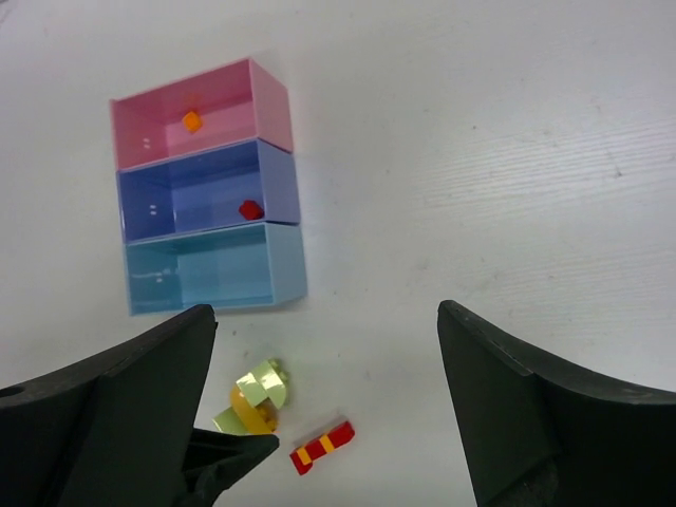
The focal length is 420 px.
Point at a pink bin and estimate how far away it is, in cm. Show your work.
Position in the image: (240, 102)
Edges: (113, 122), (288, 103)
Apparent size = sqrt((288 - 113)**2 + (122 - 103)**2) = 176 px
True size ~ 18.0 cm
Depth = focal length * true size / apparent size = 420 * 18.0 / 176 = 43.0 cm
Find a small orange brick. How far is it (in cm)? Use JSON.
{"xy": [191, 120], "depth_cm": 46.4}
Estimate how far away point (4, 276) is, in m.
0.59
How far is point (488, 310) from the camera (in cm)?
37.5
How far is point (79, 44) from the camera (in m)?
0.53
